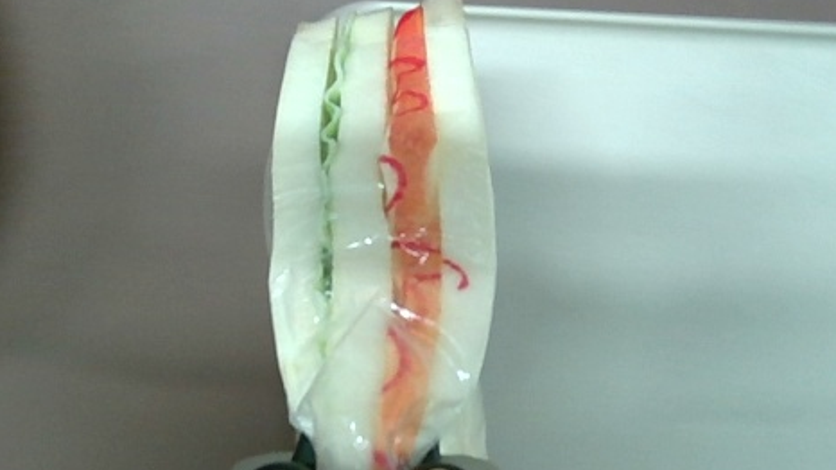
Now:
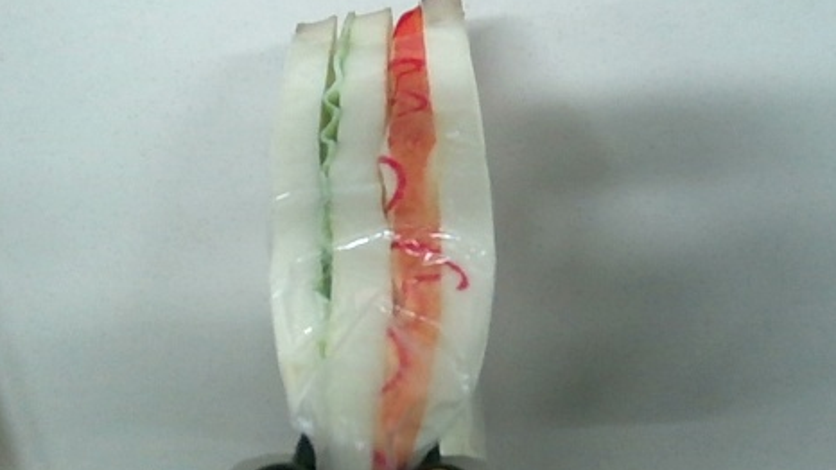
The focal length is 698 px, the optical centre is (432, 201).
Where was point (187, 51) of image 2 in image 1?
[569, 136]
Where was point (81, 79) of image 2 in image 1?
hidden
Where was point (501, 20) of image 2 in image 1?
[805, 157]
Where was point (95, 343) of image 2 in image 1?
hidden
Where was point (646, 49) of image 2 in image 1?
out of view
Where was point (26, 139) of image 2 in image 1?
hidden
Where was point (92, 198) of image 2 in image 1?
hidden
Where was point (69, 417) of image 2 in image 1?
hidden
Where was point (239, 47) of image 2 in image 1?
[610, 141]
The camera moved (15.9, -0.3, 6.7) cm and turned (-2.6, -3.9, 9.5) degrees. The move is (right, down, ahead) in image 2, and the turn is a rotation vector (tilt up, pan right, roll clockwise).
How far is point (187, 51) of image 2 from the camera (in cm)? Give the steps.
Same point in image 1: (569, 136)
Lens distortion: small
Without the rotation = (569, 136) rotated by (2.6, 3.9, -9.5) degrees = (604, 77)
Parallax in x = 604 - 187 = 417 px
Pixels from centre = 604 - 432 = 172 px
Depth = (focal length * move right - pixels from centre * move ahead) / parallax = (698 * 15.9 - 172 * 6.7) / 417 = (11098.2 - 1152.4) / 417 = 9945.8 / 417 = 23.9 cm
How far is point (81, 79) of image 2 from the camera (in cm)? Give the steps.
Same point in image 1: hidden, so can't triangulate
Estimated depth ≈ 24.1 cm
